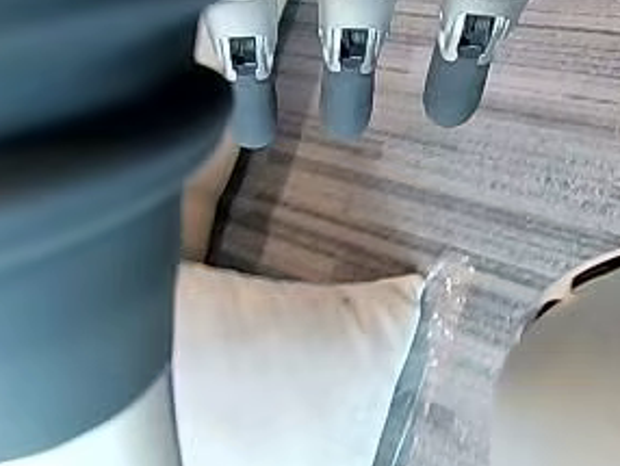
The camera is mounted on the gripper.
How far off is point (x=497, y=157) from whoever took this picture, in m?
0.623
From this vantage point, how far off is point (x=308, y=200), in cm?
73.2
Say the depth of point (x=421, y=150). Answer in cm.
66.4
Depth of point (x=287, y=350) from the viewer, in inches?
23.1
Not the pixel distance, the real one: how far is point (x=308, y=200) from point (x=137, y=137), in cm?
67.2
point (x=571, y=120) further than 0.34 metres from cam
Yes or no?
yes
